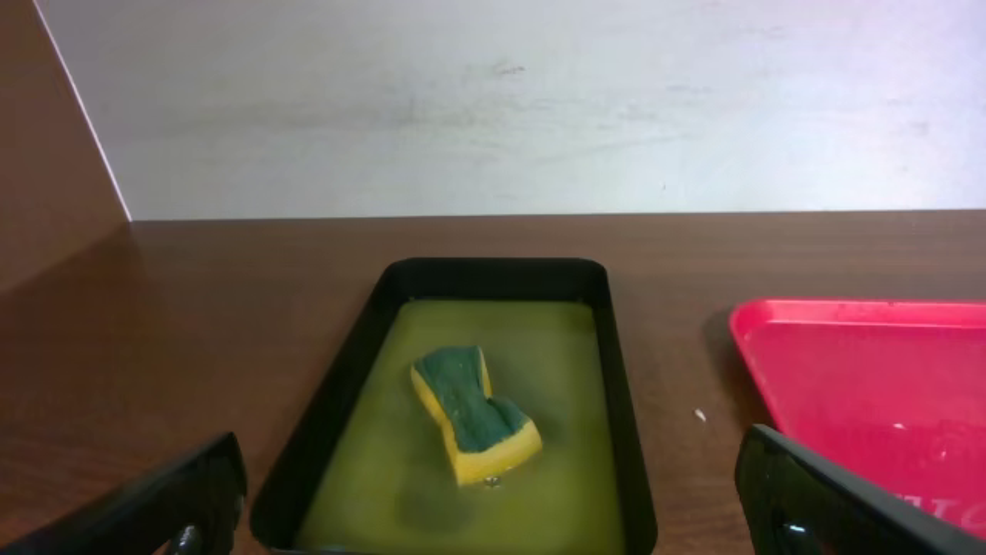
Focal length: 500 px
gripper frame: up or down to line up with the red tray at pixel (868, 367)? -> Down
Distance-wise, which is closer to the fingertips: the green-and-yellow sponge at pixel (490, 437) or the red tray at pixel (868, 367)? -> The green-and-yellow sponge
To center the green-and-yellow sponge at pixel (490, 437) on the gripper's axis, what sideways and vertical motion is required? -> Left by 0.1 cm, down by 13.1 cm
